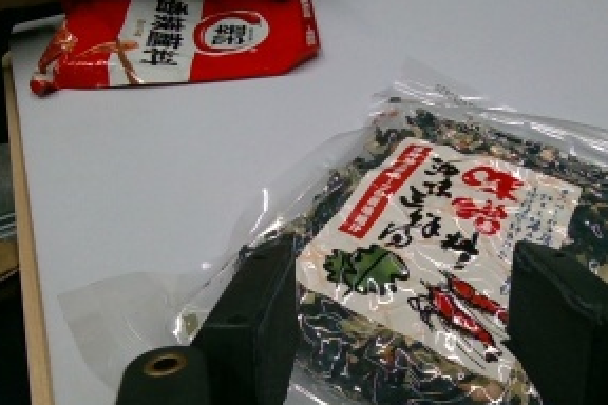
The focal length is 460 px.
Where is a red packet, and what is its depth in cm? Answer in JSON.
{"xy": [212, 36], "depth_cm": 38.4}
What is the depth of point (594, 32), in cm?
37.6
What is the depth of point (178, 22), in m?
0.40
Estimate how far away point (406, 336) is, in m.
0.18
